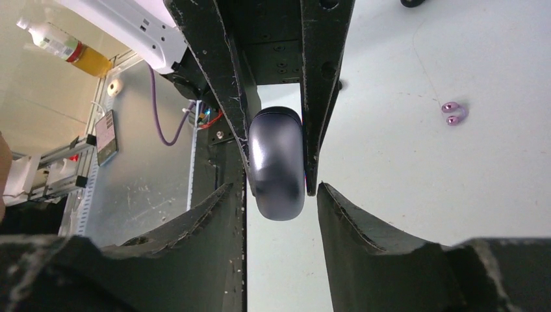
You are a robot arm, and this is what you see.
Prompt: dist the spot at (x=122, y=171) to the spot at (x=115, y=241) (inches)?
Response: 6.6 inches

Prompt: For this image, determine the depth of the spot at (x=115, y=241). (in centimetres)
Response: 59.8 centimetres

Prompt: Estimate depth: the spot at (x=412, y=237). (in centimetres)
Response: 7.9 centimetres

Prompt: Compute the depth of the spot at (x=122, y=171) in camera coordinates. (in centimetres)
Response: 67.1 centimetres

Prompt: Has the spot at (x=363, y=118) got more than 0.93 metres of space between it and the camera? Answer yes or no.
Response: no

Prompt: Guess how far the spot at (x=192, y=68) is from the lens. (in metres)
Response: 0.452 metres

